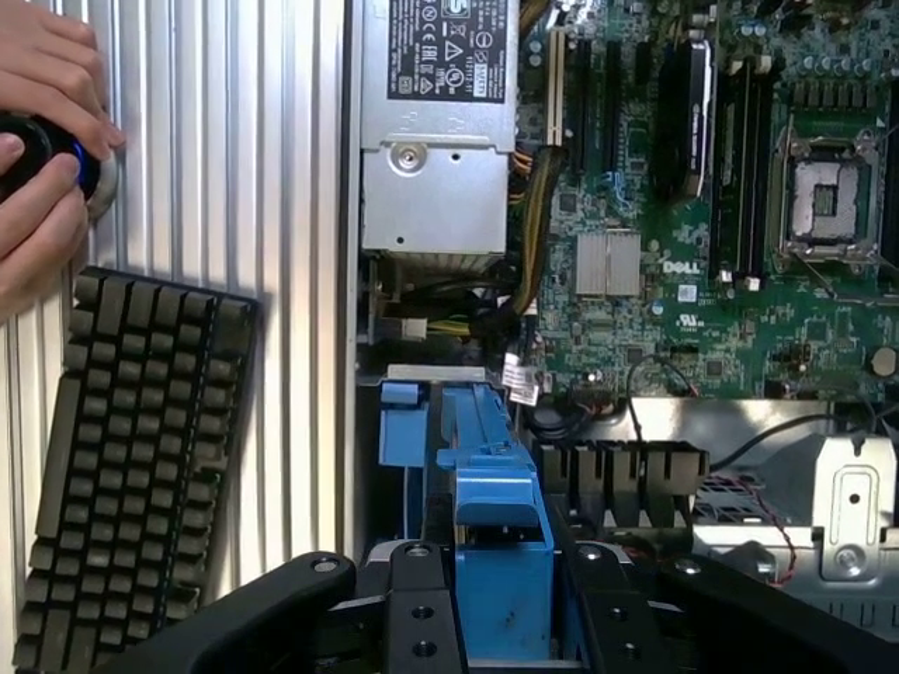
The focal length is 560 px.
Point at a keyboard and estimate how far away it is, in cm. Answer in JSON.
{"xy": [151, 396], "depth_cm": 37.6}
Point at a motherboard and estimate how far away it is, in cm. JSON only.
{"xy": [725, 225], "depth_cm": 37.3}
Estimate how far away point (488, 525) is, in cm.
11.9
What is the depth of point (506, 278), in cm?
32.4
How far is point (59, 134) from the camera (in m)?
0.360
